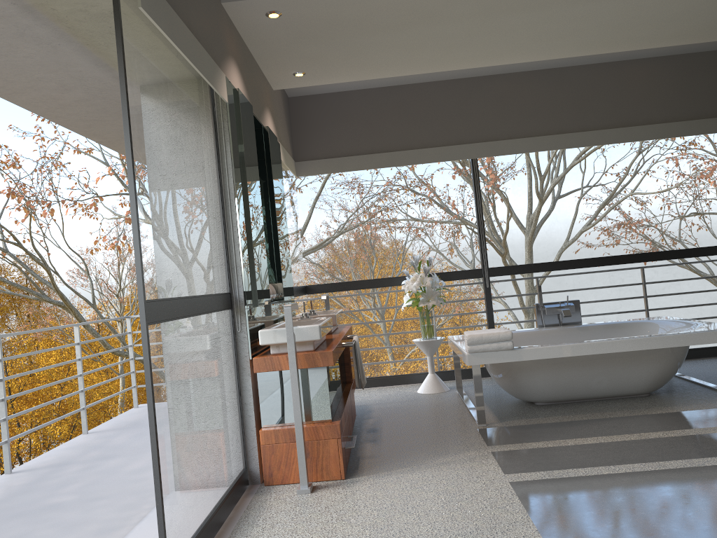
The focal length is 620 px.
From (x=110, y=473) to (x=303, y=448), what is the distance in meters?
1.53

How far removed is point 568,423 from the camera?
4129 mm

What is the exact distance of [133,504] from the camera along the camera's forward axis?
333cm

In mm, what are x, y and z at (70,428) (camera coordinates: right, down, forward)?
(-19626, 11273, 42294)

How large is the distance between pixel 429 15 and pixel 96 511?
3.59 metres

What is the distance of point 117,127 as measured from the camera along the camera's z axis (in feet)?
14.3

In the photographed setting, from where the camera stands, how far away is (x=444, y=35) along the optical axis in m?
4.49

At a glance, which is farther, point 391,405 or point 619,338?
point 391,405

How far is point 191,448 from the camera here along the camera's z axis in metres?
4.33

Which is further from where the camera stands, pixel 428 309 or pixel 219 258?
pixel 428 309

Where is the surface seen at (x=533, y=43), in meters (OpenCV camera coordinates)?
(1.36, -1.70, 4.84)

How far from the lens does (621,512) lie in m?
2.62

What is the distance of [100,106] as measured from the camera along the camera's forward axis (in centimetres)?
387

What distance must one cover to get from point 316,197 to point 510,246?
460 inches

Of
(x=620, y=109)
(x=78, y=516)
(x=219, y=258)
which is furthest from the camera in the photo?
(x=620, y=109)

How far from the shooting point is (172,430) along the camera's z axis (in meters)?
4.56

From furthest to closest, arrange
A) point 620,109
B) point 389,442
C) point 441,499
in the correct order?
point 620,109, point 389,442, point 441,499

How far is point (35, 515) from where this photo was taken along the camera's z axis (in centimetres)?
331

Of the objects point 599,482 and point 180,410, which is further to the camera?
point 180,410

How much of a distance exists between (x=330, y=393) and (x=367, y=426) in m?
1.14

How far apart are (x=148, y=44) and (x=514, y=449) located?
4.42 meters

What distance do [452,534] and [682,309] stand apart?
6.32 m

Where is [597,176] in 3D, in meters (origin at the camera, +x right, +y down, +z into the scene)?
(3.04, -1.10, 7.89)
